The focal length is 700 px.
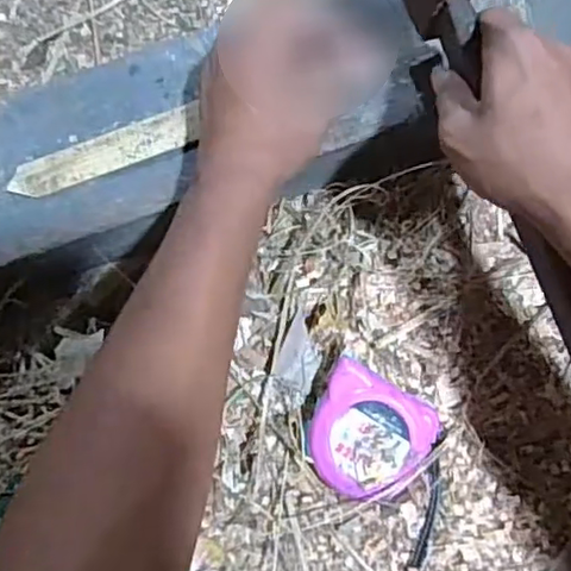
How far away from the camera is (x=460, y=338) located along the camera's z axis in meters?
0.479

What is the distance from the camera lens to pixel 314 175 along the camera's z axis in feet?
1.656

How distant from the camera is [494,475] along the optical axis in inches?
18.29

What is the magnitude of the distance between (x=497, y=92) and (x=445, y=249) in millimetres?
187

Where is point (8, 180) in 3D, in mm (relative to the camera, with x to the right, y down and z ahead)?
(-174, -67, 456)

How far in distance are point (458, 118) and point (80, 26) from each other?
1.122 feet

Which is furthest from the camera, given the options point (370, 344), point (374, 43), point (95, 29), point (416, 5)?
point (95, 29)

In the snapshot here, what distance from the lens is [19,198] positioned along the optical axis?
0.450 m

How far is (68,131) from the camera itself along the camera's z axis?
0.458 metres

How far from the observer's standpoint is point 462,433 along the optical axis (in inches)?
18.49

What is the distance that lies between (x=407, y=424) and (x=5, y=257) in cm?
26.8

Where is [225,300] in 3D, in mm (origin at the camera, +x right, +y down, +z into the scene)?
(-29, 7, 344)

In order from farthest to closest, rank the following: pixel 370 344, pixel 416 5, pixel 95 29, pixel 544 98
pixel 95 29 > pixel 370 344 > pixel 416 5 > pixel 544 98

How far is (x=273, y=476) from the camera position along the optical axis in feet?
1.561

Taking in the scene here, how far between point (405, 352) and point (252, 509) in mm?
144

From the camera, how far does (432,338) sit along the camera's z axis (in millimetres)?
479

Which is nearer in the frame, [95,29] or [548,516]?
[548,516]

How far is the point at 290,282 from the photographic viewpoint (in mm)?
485

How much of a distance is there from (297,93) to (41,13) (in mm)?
272

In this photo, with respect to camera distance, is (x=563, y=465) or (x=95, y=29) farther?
(x=95, y=29)

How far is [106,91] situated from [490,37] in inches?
10.01

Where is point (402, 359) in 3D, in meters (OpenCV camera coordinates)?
(0.080, 0.050, 0.478)

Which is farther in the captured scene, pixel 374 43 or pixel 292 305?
pixel 292 305
